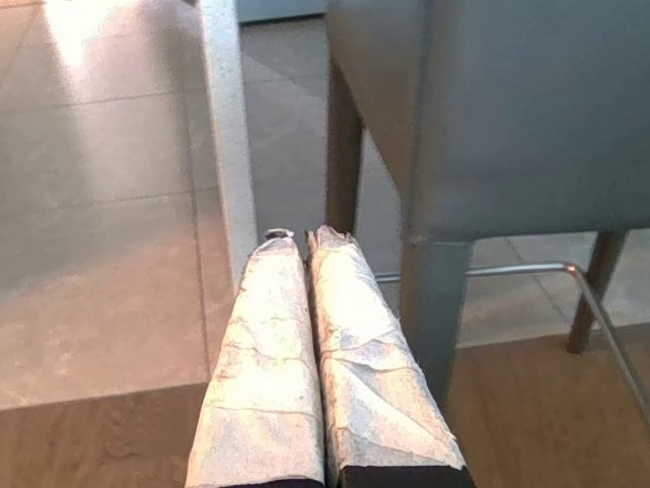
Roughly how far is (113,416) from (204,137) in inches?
38.33

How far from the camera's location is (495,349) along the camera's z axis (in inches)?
45.09

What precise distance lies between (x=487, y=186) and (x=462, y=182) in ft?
0.053

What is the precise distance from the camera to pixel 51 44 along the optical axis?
2.461 metres

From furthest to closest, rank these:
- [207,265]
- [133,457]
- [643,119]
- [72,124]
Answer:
[72,124]
[207,265]
[133,457]
[643,119]

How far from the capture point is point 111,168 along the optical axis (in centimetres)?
167.1

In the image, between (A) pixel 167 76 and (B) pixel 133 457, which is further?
(A) pixel 167 76

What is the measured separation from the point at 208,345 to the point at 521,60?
0.872 metres

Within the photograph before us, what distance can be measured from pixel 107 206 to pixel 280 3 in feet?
4.368

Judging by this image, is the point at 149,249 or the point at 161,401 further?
the point at 149,249

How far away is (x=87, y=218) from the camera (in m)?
1.478

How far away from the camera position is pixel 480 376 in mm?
1097

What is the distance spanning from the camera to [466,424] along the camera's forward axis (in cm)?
102.4

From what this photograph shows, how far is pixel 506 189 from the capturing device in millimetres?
432

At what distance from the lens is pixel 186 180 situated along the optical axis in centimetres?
161.7

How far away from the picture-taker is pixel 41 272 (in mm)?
1319

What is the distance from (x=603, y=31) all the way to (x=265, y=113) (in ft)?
5.224

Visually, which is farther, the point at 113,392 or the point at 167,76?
the point at 167,76

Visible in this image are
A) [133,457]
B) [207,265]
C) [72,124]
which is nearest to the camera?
[133,457]

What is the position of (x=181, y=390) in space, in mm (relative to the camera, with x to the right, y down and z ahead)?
(-239, 240, 1057)

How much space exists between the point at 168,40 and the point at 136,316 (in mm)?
1532

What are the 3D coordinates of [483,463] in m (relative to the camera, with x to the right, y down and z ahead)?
(0.225, 0.317, 0.966)

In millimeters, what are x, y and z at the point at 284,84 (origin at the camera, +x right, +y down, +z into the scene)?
(-134, -491, 2088)
